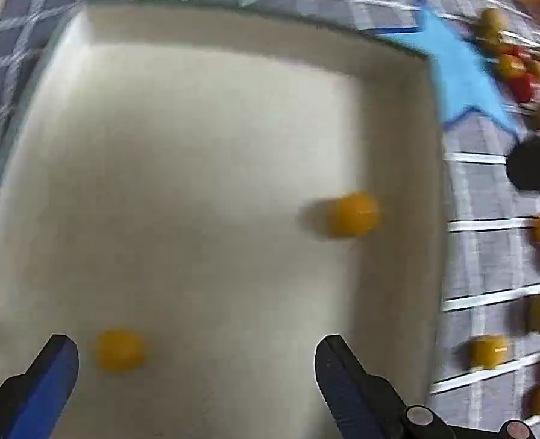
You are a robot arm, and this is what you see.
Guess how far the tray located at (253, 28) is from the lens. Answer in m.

about 0.193 m

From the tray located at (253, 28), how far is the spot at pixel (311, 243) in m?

about 0.124 m

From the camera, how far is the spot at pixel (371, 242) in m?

about 0.186 m

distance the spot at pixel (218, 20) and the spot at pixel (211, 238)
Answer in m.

about 0.123 m

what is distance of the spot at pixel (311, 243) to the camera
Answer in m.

about 0.181 m

